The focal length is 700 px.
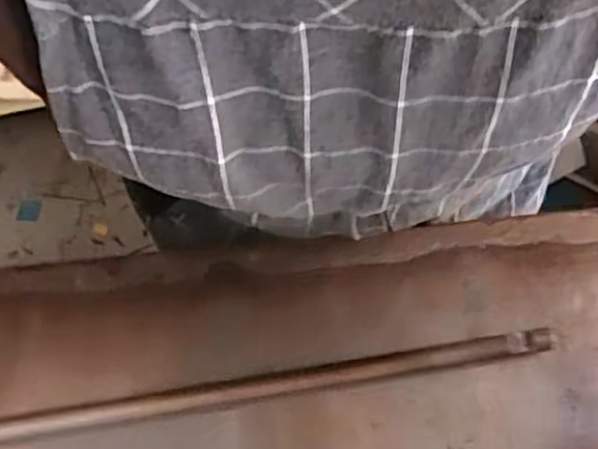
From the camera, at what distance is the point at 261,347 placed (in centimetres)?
47.3

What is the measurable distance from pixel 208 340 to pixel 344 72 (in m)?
0.26

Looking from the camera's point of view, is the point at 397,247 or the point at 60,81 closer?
the point at 60,81

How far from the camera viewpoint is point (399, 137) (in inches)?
11.53

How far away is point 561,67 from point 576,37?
13mm

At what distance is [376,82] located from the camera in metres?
0.27

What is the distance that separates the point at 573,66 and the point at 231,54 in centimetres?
13.0

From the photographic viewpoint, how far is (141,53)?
25.7 centimetres

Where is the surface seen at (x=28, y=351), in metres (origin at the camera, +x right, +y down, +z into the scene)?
(-0.181, 0.086, 0.482)

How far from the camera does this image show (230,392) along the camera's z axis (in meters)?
0.46

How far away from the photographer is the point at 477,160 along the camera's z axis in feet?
1.02

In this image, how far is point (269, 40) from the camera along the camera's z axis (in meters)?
0.26

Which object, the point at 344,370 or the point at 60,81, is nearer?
the point at 60,81

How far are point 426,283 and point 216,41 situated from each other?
28.0cm

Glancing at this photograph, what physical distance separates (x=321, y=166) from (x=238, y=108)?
1.84 inches

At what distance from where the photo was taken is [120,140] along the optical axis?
0.30 metres

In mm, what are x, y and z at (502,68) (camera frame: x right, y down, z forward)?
(77, -58, 263)

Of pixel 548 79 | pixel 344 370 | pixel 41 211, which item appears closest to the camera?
pixel 548 79

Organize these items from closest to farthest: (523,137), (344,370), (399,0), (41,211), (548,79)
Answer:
(399,0) → (548,79) → (523,137) → (344,370) → (41,211)

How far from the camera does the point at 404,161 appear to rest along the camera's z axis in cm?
30.8

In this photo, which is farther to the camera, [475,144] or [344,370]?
[344,370]

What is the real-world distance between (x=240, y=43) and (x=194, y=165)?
66 millimetres

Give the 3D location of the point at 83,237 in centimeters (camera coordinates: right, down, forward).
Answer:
(-40.9, 2.9, 137.6)
